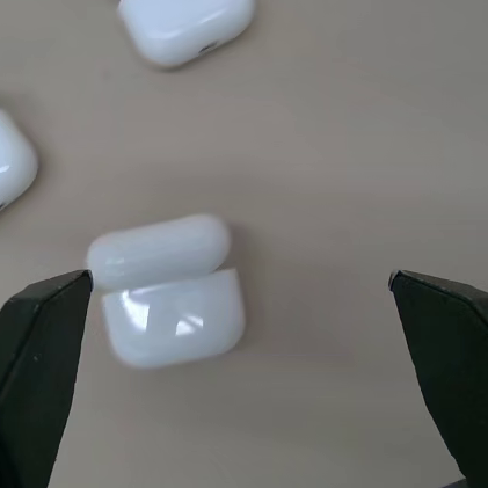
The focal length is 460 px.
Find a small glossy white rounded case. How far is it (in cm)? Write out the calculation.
Position in the image: (176, 22)
Opposite edges: (125, 24), (248, 24)
Apparent size = 248 - 125 = 123 px
Physical size ~ 4.7 cm
Distance = focal length * physical size / apparent size = 460 * 4.7 / 123 = 17.6 cm
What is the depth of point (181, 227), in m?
0.16
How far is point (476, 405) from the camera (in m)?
0.07
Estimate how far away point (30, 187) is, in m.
0.18
